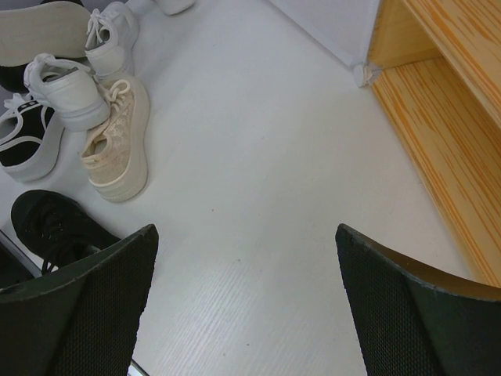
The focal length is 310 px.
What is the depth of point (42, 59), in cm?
46.0
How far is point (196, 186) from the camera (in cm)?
45.9
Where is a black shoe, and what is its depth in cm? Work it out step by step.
Position in the image: (52, 226)
Opposite edges: (27, 247), (81, 209)
Size in pixels = sqrt((81 - 27)^2 + (247 - 209)^2) = 66 px
True size: about 9.0 cm
Depth = focal length * true size / size in pixels = 310 * 9.0 / 66 = 42.3 cm
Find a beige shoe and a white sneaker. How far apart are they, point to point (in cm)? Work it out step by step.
Beige shoe: at (113, 157), depth: about 42.9 cm
White sneaker: at (61, 84), depth: about 41.3 cm
Offset across the image: about 11.8 cm
Depth offset = 42.9 - 41.3 = 1.6 cm
Distance = sqrt(offset across the image^2 + depth offset^2) = sqrt(11.8^2 + 1.6^2) = 11.9 cm
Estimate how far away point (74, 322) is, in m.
0.079
